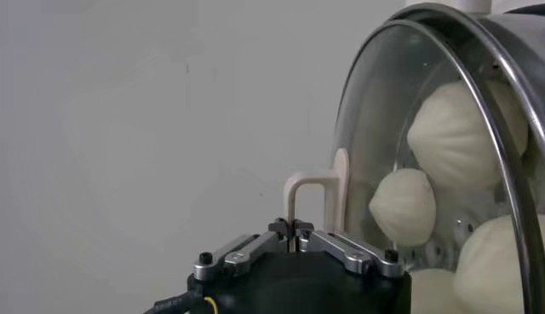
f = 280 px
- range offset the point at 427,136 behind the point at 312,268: 3.1 cm
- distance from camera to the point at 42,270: 54.4 cm
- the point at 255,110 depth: 50.6 cm
